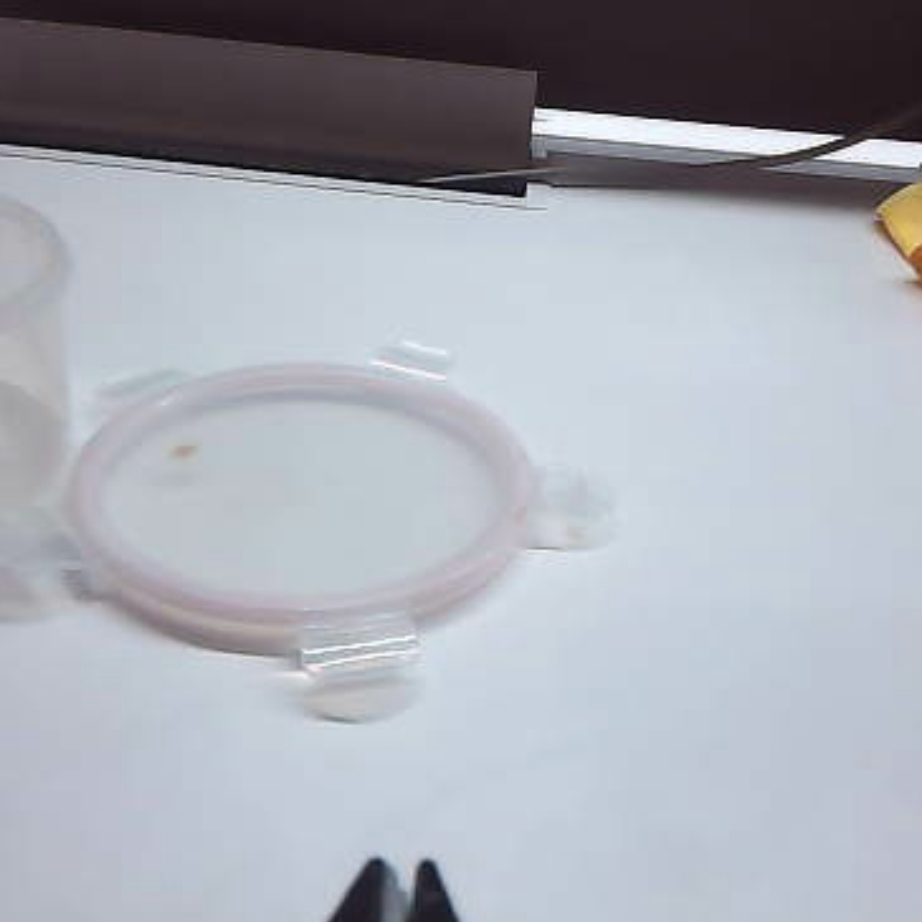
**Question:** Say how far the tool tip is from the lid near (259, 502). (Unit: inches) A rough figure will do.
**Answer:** 12 in.

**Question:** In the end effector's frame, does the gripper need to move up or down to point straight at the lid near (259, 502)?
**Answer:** Down.

